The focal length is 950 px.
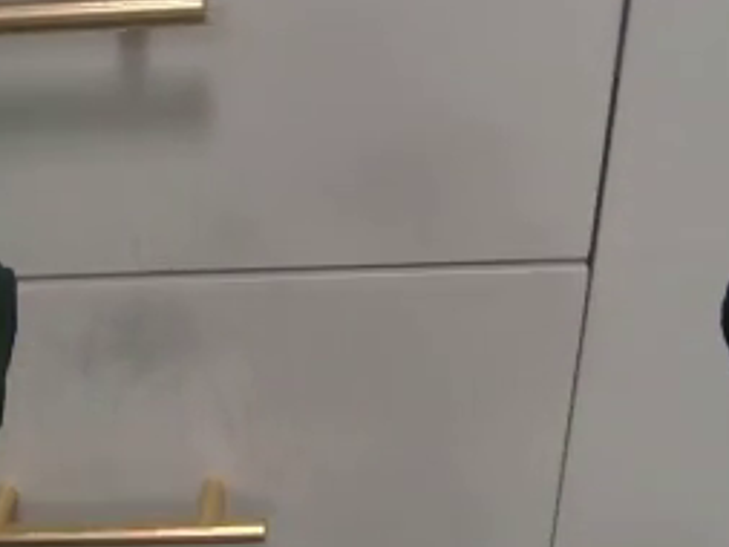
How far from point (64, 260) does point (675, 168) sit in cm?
22.2

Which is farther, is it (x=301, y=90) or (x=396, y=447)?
(x=396, y=447)

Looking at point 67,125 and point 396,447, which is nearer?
point 67,125

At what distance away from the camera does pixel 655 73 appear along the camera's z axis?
0.32m

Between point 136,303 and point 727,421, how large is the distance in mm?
260

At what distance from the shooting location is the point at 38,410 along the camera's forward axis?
385mm

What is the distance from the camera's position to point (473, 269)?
0.36m

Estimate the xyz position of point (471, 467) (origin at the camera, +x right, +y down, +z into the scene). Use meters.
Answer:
(0.048, 0.088, 0.426)

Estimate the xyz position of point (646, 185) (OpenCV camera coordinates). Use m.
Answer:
(0.100, -0.031, 0.343)

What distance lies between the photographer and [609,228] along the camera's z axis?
1.158 ft

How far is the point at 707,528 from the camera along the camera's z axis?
467 millimetres

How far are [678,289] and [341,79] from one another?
0.524 ft

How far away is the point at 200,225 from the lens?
1.108 feet

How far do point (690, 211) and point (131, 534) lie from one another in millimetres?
266

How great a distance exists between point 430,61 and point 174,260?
0.12 metres

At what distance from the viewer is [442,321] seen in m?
0.37

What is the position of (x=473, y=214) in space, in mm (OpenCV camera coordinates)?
(39, -21, 345)

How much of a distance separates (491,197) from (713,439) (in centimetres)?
17.3

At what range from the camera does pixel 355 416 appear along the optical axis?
40.1cm

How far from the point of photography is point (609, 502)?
44.9 cm
